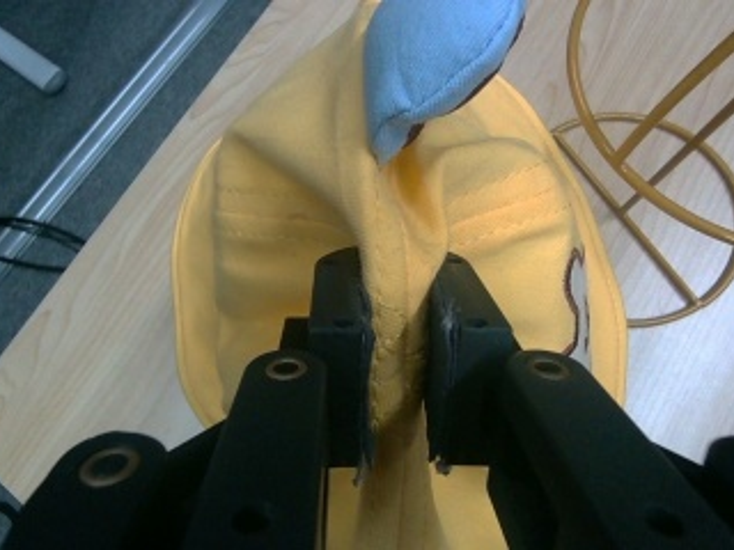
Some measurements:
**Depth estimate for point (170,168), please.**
41.2cm.

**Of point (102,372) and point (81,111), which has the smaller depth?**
Point (102,372), it seems.

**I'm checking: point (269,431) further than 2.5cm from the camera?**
yep

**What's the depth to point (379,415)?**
Roughly 9.2cm.

